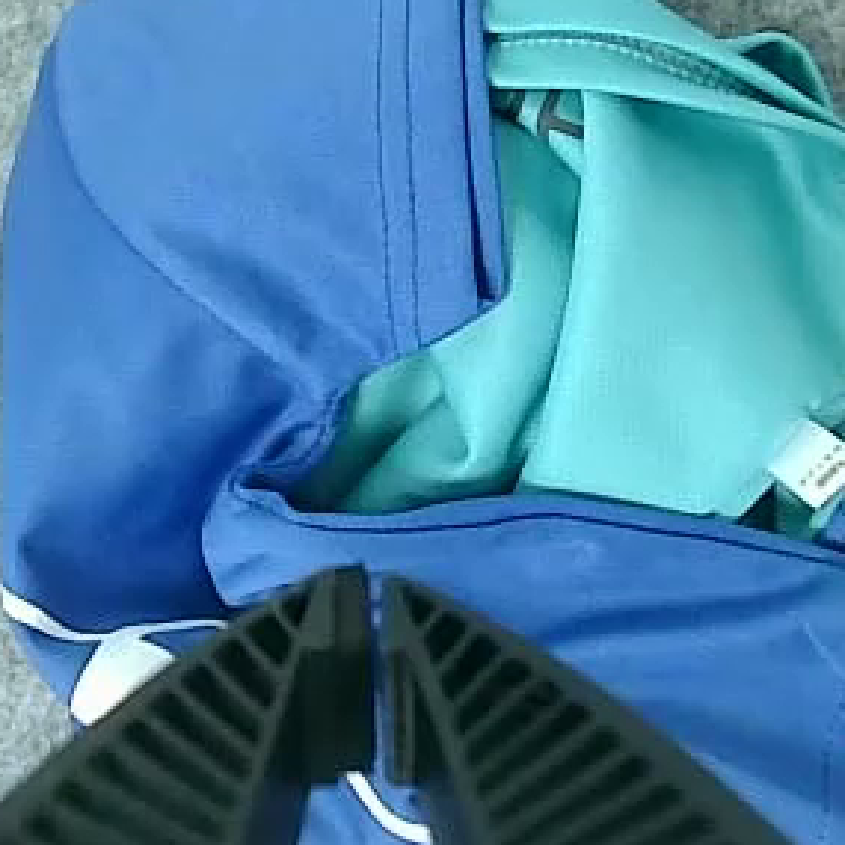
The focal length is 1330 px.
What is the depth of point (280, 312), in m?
0.26
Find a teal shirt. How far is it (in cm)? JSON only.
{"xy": [727, 268], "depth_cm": 25.4}
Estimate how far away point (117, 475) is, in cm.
27.0
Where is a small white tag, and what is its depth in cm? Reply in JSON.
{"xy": [813, 464], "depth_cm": 25.9}
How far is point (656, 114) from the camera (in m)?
0.26
